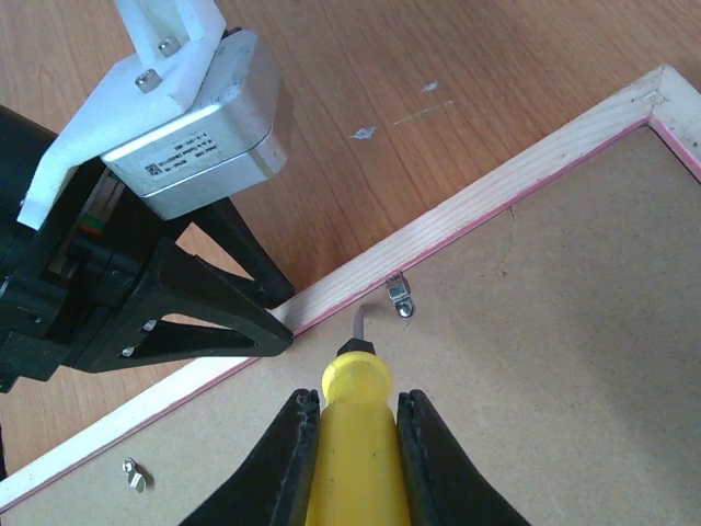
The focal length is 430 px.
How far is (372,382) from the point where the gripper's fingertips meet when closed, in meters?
0.010

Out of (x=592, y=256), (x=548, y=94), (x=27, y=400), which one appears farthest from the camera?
(x=27, y=400)

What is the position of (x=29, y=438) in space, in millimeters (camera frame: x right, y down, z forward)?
(-215, 119, 284)

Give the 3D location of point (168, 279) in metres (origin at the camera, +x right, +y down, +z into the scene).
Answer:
(-0.057, 0.006, 0.133)

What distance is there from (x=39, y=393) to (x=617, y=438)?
1.094 feet

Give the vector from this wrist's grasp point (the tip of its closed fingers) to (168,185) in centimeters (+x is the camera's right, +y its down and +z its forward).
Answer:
(-5.2, -5.3, 2.2)

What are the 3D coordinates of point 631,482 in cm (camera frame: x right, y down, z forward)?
(9.5, 7.5, 14.3)

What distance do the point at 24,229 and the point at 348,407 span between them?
0.109 metres

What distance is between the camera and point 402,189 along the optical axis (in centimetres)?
20.0

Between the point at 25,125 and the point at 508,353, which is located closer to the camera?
the point at 25,125

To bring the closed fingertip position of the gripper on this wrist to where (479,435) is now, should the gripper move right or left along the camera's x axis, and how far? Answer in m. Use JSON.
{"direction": "right", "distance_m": 0.048}

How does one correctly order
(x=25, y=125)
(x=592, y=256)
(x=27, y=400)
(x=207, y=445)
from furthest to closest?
1. (x=27, y=400)
2. (x=207, y=445)
3. (x=592, y=256)
4. (x=25, y=125)

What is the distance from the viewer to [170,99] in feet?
0.316

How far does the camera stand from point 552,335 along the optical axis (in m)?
0.159

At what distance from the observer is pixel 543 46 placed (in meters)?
0.183

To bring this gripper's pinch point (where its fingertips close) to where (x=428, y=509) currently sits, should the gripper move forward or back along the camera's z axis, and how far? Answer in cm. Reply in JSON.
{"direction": "back", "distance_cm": 4.4}

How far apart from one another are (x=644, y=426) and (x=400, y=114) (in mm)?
160

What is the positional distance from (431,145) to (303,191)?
0.224 ft

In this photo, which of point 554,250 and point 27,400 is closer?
point 554,250

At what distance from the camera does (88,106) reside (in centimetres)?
11.9

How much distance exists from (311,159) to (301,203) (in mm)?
24

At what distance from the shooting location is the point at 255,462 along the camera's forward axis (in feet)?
0.202

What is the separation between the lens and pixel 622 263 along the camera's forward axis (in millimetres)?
154

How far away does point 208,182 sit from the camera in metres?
0.117

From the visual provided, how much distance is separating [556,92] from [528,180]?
42mm

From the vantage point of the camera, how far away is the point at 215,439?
0.212 meters

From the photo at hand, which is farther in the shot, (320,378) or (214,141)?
(320,378)
